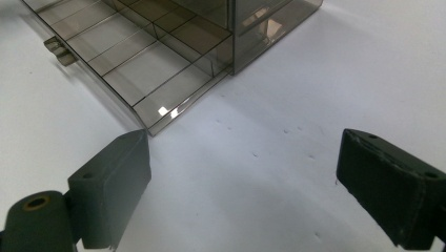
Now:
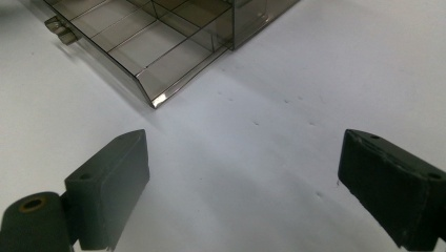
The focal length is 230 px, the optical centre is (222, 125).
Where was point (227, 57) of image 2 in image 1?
[227, 82]
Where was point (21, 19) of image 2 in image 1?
[21, 36]
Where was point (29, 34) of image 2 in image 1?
[29, 51]
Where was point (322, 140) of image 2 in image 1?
[321, 174]
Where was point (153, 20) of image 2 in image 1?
[153, 41]
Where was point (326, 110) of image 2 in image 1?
[326, 142]
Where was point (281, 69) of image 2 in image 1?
[281, 97]
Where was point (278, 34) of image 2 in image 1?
[278, 58]
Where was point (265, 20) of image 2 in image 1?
[266, 44]
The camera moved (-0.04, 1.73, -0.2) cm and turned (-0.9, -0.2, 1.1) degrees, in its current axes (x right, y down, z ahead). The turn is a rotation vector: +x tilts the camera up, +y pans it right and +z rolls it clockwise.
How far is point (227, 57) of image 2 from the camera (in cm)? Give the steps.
Same point in image 1: (227, 82)
Lens distortion: small
With the camera's turn undone = (227, 82) rotated by (0.9, 0.2, -1.1) degrees = (227, 78)
Shift in y = 78 − 57 = 21 px
Pixels from centre = 78 − 125 = -47 px
Depth = (focal length × move down − pixels from centre × move ahead) ÷ shift = (230 × 1.73 − (-47) × (-0.2)) ÷ 21 = (397.9 − 9.4) ÷ 21 = 388.5 ÷ 21 = 18.5 cm
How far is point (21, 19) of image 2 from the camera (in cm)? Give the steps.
Same point in image 1: (21, 36)
Lens distortion: small
With the camera's turn undone = (21, 36) rotated by (0.9, 0.2, -1.1) degrees = (19, 36)
Shift in y = 36 − 19 = 17 px
Pixels from centre = 36 − 125 = -89 px
Depth = (focal length × move down − pixels from centre × move ahead) ÷ shift = (230 × 1.73 − (-89) × (-0.2)) ÷ 17 = (397.9 − 17.8) ÷ 17 = 380.1 ÷ 17 = 22.4 cm
